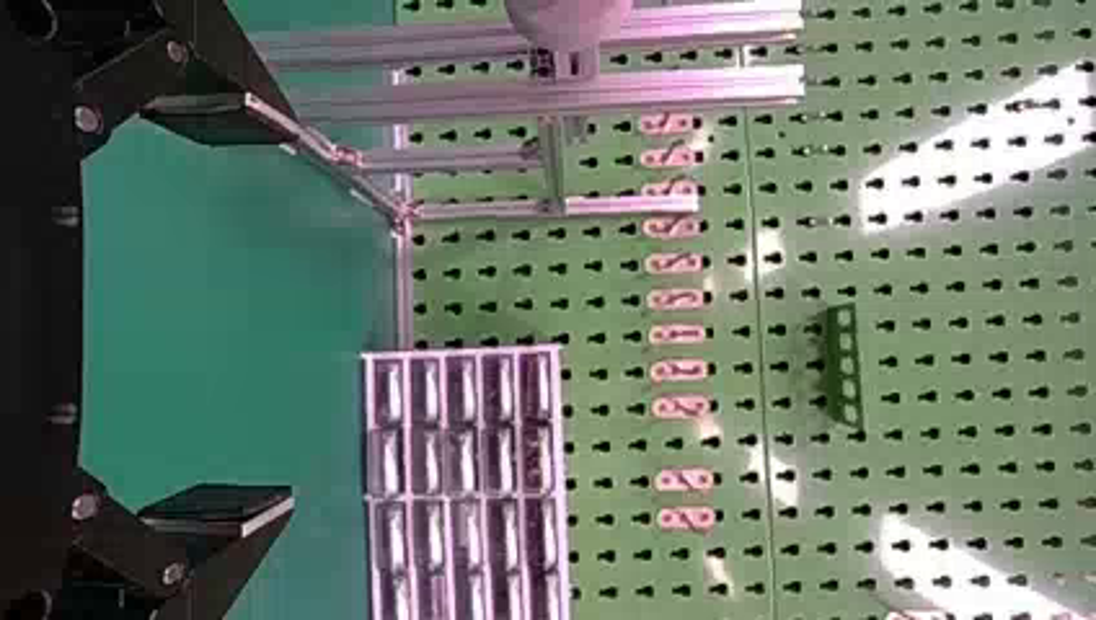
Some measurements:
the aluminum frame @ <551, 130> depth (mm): 507
